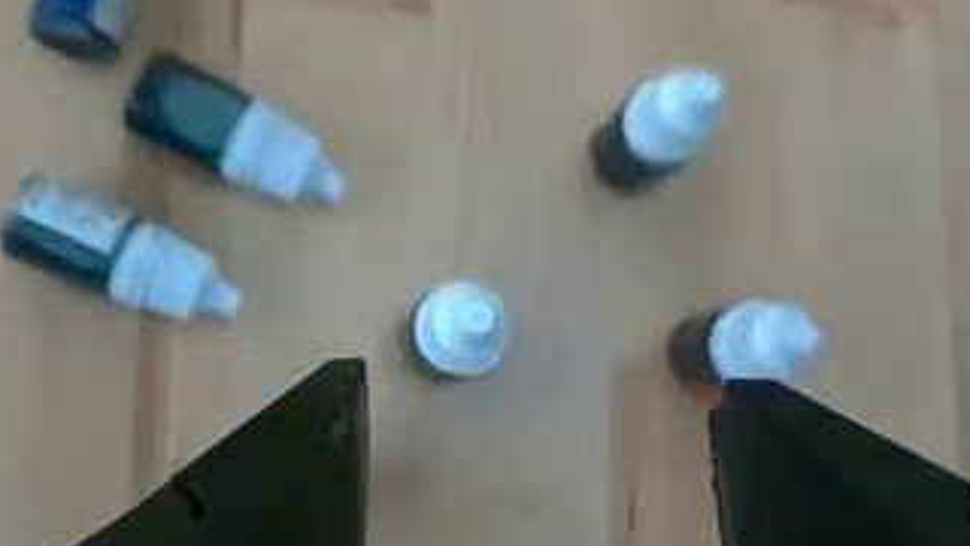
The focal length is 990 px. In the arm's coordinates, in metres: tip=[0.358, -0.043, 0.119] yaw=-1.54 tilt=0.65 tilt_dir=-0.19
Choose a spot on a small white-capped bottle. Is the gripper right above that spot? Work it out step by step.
Small white-capped bottle: pixel (86, 241)
Going straight down, the gripper lands at: (430, 462)
Error right in the image ≈ -0.072 m
Error up in the image ≈ 0.040 m
Image right, in the arm's axes = (cos(yaw), sin(yaw)) = (cos(-1.54), sin(-1.54)) = (0.031, -1.000)
Image up, in the arm's axes = (-sin(yaw), cos(yaw)) = (1.000, 0.031)
Move = error right × image right + error up × image up = -0.072 × (0.031, -1.000) + 0.040 × (1.000, 0.031) = (0.038, 0.073) m
New position = tip + move = (0.358, -0.043) + (0.038, 0.073) = (0.396, 0.030) m
Length of the move = √(0.038² + 0.073²) = 0.082 m
Lined up (within 0.02 m)? 0.082 ≥ 0.02, so no
